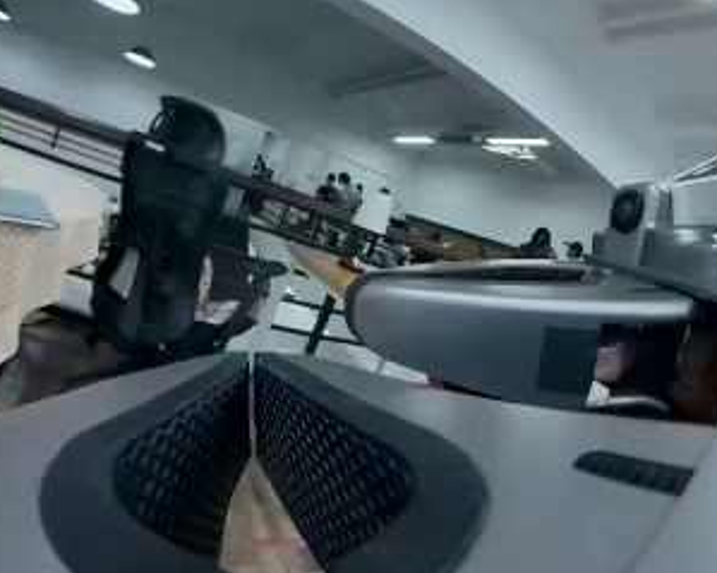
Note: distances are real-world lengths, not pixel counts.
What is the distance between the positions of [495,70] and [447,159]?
3.60m

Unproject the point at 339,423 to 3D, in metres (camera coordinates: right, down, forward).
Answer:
(-0.003, 0.030, 0.083)

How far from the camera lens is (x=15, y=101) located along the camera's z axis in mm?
1022

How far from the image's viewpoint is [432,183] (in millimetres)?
5947

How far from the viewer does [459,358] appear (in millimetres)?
119

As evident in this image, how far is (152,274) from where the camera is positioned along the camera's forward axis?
3.415ft

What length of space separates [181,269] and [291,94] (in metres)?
5.02

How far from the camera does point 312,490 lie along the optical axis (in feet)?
0.31

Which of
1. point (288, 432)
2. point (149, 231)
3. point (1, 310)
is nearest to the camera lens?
point (288, 432)

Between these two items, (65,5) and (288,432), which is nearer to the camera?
(288,432)

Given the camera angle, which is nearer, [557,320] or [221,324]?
[557,320]

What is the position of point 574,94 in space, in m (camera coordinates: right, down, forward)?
(1.917, -1.447, 2.735)

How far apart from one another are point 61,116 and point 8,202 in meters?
1.03

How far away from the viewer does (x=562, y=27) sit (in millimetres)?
2394

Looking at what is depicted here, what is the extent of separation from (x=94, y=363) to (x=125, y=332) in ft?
1.87

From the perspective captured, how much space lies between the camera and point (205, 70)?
4540 millimetres

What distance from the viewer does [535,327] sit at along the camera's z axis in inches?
4.31

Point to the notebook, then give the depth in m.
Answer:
[20,209], 0.554 m
